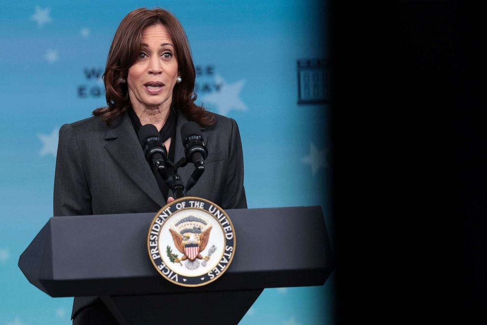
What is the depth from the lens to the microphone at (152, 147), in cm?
801.7
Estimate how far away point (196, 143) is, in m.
8.031
